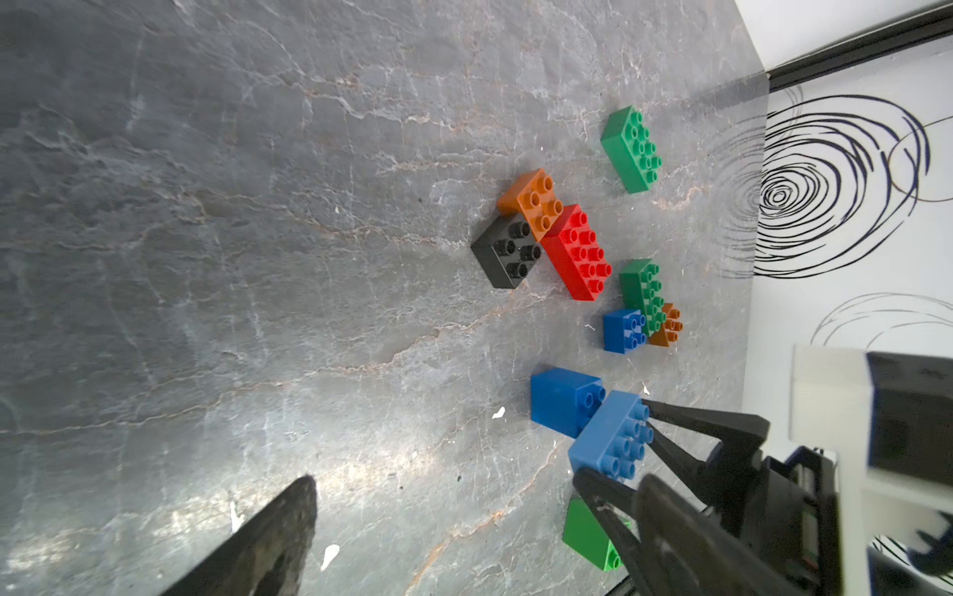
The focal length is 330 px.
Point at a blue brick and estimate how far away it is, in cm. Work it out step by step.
Location: (613, 439)
Edges: (587, 424), (644, 453)
Size in the image = √((644 - 587)² + (453 - 424)²) = 64 px
Real size ≈ 3.8 cm
Depth = focal length × real size / size in the image = 330 × 3.8 / 64 = 19.6 cm
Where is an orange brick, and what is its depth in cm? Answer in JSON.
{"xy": [531, 199], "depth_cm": 20.6}
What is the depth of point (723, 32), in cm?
45.8
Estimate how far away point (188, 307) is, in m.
0.122
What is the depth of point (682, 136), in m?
0.392
